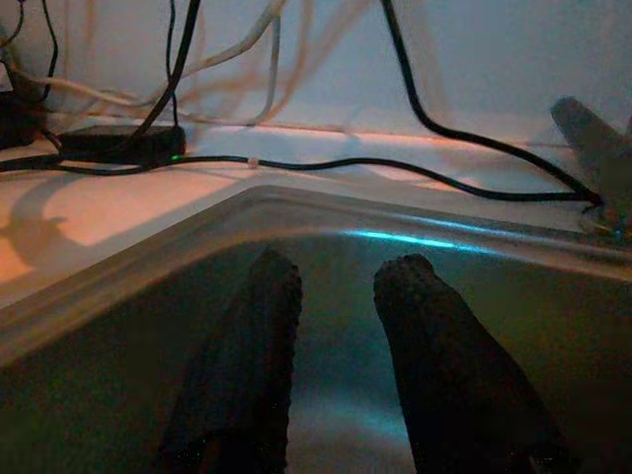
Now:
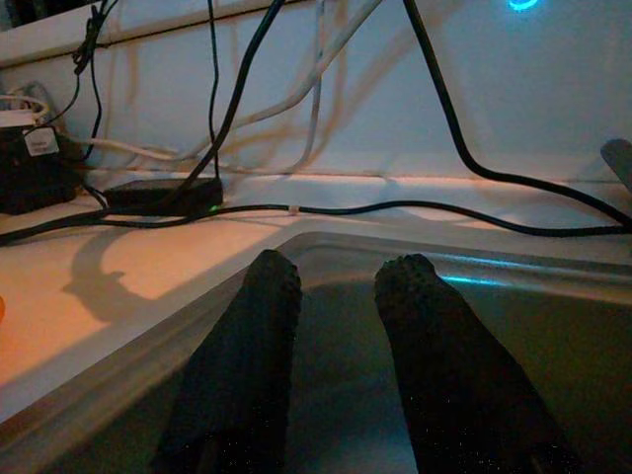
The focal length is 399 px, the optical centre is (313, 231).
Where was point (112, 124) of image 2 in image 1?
[70, 64]
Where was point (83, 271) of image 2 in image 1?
[24, 215]
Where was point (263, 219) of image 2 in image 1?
[219, 171]
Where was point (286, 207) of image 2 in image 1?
[246, 160]
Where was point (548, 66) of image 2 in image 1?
[513, 19]
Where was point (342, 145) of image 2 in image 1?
[304, 97]
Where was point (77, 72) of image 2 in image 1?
[21, 1]
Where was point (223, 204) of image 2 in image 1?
[184, 155]
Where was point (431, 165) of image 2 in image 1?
[392, 121]
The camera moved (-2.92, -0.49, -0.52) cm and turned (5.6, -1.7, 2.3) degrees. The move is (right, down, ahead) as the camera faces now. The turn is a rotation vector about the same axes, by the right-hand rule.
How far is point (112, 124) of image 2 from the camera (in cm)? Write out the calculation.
In image 1: (70, 64)
Lens distortion: small
With the camera's turn undone = (70, 64) rotated by (-5.6, 1.7, -2.3) degrees = (88, 120)
Parallax in x = 88 − 112 = -24 px
Pixels from centre = 88 − 313 = -225 px
Depth = (focal length × move right − pixels from centre × move ahead) ÷ parallax = (399 × (-2.92) − (-225) × (-0.52)) ÷ (-24) = (-1165.08 − 117) ÷ (-24) = -1282.08 ÷ (-24) = 53.4 cm
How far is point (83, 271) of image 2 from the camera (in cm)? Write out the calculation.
In image 1: (24, 215)
Lens distortion: small
With the camera's turn undone = (24, 215) rotated by (-5.6, 1.7, -2.3) degrees = (41, 265)
Parallax in x = 41 − 83 = -42 px
Pixels from centre = 41 − 313 = -272 px
Depth = (focal length × move right − pixels from centre × move ahead) ÷ parallax = (399 × (-2.92) − (-272) × (-0.52)) ÷ (-42) = (-1165.08 − 141.44) ÷ (-42) = -1306.52 ÷ (-42) = 31.1 cm
